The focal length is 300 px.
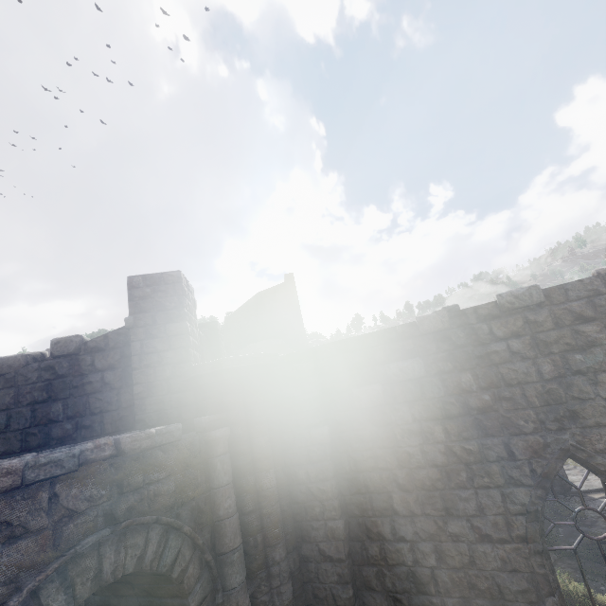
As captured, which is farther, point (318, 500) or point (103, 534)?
point (318, 500)

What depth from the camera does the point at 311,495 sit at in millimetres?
6457

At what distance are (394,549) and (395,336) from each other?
13.5 feet

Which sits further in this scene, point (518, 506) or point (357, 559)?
point (357, 559)

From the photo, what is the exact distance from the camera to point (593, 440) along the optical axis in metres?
4.91

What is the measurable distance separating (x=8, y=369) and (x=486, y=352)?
10364mm

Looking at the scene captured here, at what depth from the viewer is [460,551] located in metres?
5.39

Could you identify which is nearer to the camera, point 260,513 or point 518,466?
point 518,466

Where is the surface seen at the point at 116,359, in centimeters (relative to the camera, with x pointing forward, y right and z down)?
(727, -446, 135)

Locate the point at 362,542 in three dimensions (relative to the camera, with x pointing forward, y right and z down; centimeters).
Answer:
(614, 120, 485)

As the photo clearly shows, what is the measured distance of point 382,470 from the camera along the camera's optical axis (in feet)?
20.4

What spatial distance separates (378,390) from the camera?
6.45 m

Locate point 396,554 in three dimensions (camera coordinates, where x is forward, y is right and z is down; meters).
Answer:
(5.84, 1.80, 4.85)

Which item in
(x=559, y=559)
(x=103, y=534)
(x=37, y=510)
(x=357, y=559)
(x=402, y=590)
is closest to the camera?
(x=37, y=510)

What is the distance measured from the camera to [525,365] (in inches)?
216

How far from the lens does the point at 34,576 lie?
306 cm

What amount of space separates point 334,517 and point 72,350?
22.9 ft

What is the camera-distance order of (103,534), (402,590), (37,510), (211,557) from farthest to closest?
(402,590), (211,557), (103,534), (37,510)

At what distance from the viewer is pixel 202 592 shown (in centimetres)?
470

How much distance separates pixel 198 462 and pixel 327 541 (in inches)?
125

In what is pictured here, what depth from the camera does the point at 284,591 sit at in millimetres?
5699

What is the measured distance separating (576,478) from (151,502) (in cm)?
1725

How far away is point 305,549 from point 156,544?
341cm
